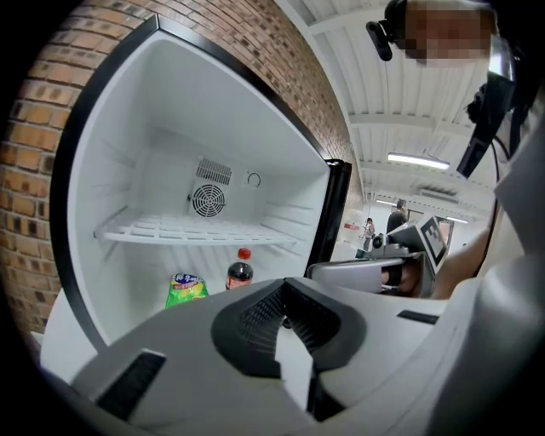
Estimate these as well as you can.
**Camera-to-point at x=228, y=192 range?**
I'd say 0.318 metres.

**How far is the green snack bag at pixel x=186, y=289 located from the fan grille at pixel x=208, y=200?**
roughly 0.213 metres

**Is the red cap at pixel x=244, y=254 at less than 0.16 metres from the camera?**
No.

**Estimate how far the red cap at pixel x=244, y=254 lies from the point at x=168, y=189 in the physical scene.**
Looks like 0.209 metres.

**The point at x=228, y=192 and the point at x=288, y=158: distance?**
~0.173 metres

**Okay, the fan grille at pixel x=208, y=200 versus the point at x=234, y=191: which one's closer to the camera?**
The fan grille at pixel x=208, y=200 is closest.

**What's the depth to the point at x=288, y=158?**
The camera is 0.262 metres from the point at x=288, y=158.

